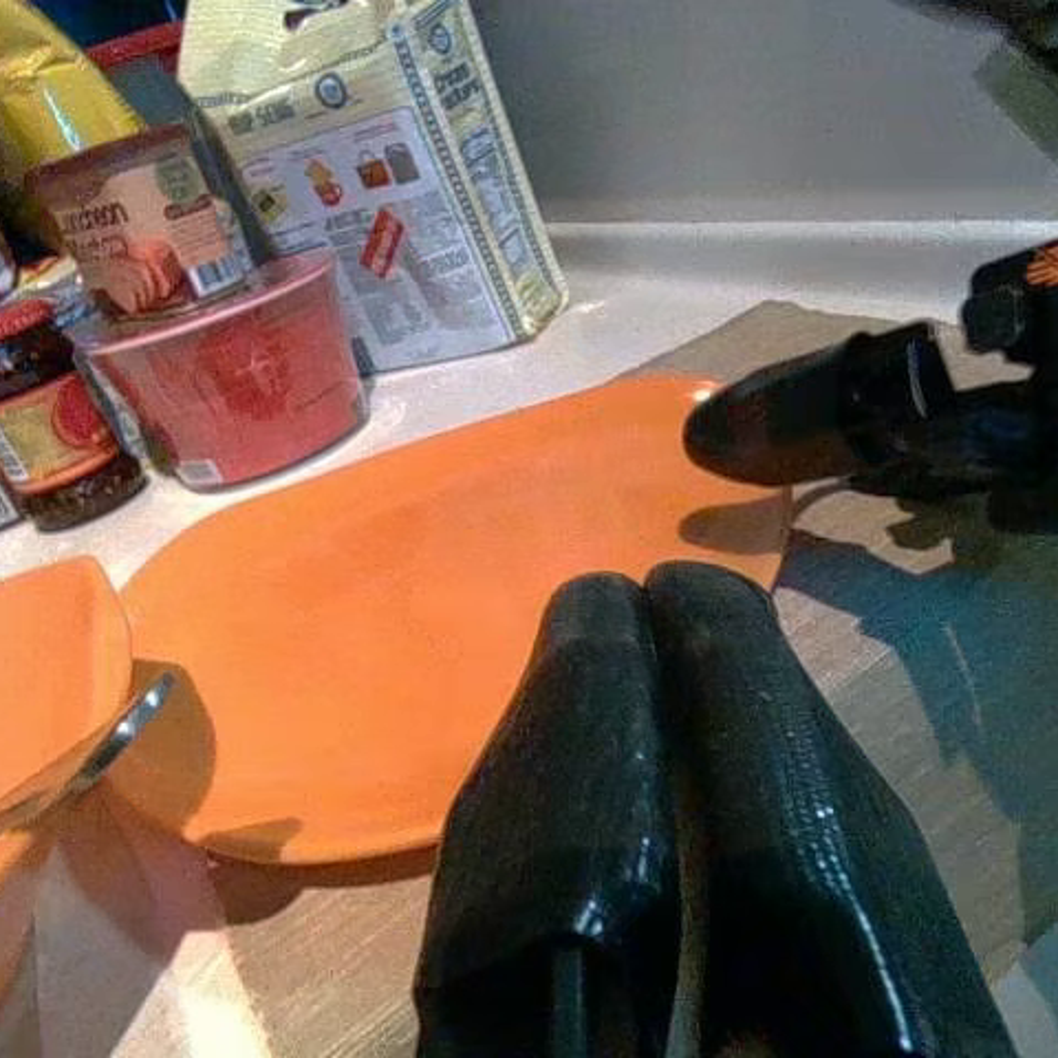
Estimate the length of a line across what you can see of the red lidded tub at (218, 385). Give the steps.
Actual size ~ 10.3 cm
Edges: (138, 413), (351, 341)
Size in pixels = sqrt((351 - 138)**2 + (413 - 341)**2) = 225 px
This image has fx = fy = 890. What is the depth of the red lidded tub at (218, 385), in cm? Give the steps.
Depth = focal length * actual size / size in pixels = 890 * 10.3 / 225 = 40.7 cm
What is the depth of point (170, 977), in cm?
17.2
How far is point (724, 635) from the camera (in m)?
0.079
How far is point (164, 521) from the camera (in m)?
0.412
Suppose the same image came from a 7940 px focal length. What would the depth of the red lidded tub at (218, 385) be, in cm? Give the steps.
Depth = focal length * actual size / size in pixels = 7940 * 10.3 / 225 = 363.5 cm
